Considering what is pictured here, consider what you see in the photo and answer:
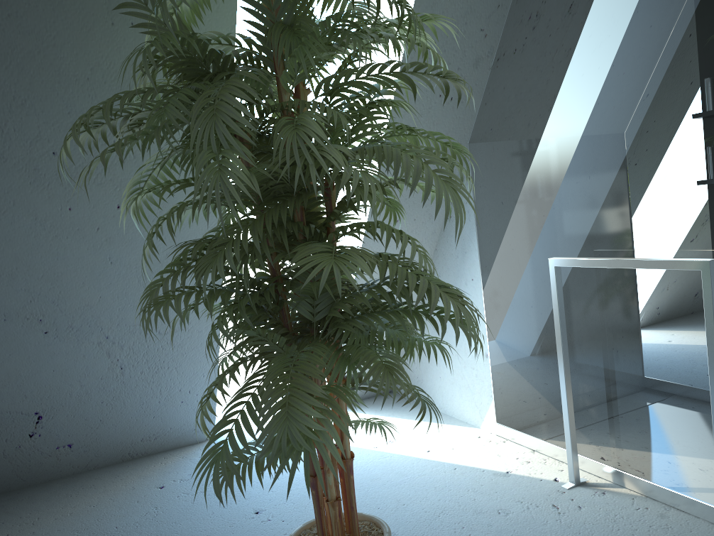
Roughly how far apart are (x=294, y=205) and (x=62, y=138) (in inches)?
39.1

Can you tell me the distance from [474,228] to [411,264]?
4.99ft

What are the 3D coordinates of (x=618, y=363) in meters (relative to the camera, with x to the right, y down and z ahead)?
(0.93, 0.34, 2.25)

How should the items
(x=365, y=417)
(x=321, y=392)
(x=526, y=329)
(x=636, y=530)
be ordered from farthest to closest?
(x=365, y=417) → (x=526, y=329) → (x=636, y=530) → (x=321, y=392)

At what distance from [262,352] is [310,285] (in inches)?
12.2

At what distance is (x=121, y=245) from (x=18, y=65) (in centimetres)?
75

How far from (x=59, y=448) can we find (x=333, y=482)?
191 centimetres

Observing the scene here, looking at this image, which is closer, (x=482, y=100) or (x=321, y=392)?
(x=321, y=392)

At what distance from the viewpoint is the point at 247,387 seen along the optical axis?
1517 millimetres

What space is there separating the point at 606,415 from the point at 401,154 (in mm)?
1479

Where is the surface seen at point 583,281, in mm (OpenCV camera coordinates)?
(844, 50, 2342)

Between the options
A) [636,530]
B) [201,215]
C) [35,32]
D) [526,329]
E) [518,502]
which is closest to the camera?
[35,32]

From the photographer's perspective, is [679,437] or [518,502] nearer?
[679,437]

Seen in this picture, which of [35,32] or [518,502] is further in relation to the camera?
[518,502]

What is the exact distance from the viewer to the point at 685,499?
6.80ft

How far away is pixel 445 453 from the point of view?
2819 mm

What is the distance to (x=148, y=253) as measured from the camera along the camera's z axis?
1.59 meters

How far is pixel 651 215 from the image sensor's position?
6.70ft

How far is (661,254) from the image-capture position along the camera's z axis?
203 cm

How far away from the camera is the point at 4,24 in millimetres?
1792

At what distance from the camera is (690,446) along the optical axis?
203 cm

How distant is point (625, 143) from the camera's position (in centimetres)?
209

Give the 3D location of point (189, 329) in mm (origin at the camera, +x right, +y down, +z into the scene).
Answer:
(-752, 278, 2830)
